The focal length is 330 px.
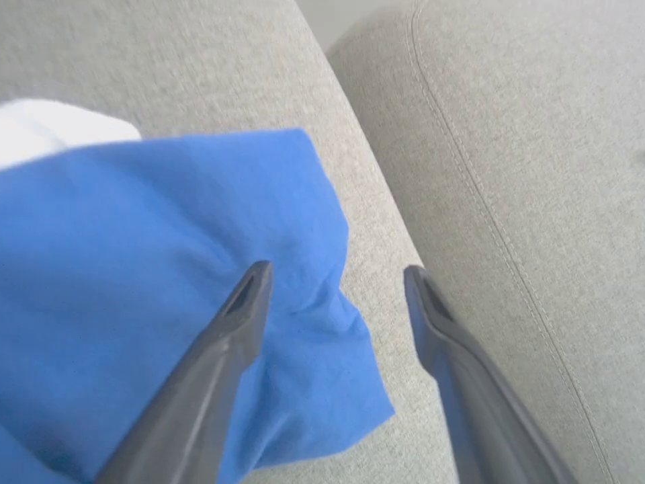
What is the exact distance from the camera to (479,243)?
0.966 ft

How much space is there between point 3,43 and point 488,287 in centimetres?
34.7

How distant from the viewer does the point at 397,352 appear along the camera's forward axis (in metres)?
0.192

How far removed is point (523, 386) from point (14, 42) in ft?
1.371

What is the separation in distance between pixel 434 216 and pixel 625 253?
0.585 feet

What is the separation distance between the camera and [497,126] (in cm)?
29.3

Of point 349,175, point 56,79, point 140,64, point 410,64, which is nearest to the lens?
point 56,79

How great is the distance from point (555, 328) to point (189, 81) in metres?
0.349

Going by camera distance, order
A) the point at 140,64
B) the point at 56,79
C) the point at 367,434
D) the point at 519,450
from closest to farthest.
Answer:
the point at 519,450 < the point at 56,79 < the point at 140,64 < the point at 367,434

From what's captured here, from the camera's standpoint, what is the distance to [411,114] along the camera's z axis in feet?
0.949

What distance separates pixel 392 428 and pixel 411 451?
0.019 m

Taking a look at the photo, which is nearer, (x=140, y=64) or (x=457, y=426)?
(x=457, y=426)

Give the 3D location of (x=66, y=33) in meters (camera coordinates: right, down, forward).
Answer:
(-0.109, -0.089, 0.136)

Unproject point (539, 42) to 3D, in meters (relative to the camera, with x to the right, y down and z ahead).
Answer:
(0.202, -0.186, 0.299)

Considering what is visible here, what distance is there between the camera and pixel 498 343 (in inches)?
12.03

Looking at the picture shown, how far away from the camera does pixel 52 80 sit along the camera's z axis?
0.432 feet

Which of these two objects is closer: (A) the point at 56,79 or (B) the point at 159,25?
(A) the point at 56,79

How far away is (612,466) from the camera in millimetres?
293

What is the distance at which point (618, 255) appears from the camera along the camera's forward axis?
11.54 inches

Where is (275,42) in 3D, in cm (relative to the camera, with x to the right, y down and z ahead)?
(-2.7, -11.9, 19.5)

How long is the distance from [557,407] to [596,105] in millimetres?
283

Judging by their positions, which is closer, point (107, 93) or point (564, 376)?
point (107, 93)

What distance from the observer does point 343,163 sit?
0.204 m
